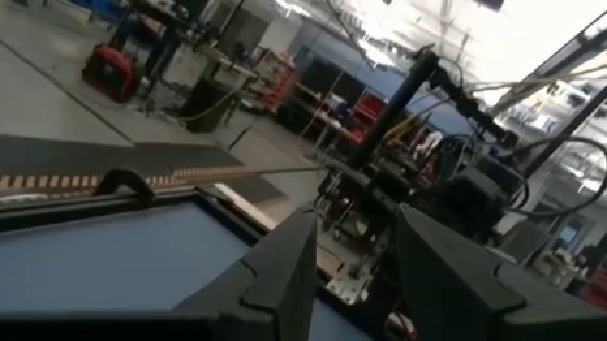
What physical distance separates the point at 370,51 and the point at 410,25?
0.571m

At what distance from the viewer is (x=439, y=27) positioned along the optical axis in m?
4.934

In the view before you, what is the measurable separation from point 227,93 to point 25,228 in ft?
13.253

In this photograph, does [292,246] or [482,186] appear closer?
[292,246]

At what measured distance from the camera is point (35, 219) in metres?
0.488

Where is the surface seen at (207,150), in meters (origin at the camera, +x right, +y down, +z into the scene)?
(-0.928, -0.201, 4.147)

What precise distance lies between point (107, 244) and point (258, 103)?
16.498 feet

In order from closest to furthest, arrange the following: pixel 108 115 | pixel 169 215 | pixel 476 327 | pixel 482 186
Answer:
pixel 476 327 → pixel 482 186 → pixel 169 215 → pixel 108 115

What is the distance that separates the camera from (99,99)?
370.7 centimetres

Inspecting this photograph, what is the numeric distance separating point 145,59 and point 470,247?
4616 millimetres

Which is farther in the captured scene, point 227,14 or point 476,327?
point 227,14

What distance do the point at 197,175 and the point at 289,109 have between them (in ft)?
7.447

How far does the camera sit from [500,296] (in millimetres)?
62

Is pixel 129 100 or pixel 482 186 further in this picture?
pixel 129 100

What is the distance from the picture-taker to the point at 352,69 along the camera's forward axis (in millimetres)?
5281

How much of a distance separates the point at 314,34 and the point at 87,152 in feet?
11.146

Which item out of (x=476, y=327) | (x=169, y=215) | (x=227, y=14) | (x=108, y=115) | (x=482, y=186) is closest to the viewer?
(x=476, y=327)

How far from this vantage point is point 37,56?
12.493 feet

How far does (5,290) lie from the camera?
388 mm

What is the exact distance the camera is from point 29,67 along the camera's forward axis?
11.359 feet

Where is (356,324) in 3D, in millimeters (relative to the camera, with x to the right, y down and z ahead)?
(87, 252, 698)

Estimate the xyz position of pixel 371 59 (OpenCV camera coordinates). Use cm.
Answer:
(85.9, -139.8, 520.0)

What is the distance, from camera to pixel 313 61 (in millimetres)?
5322
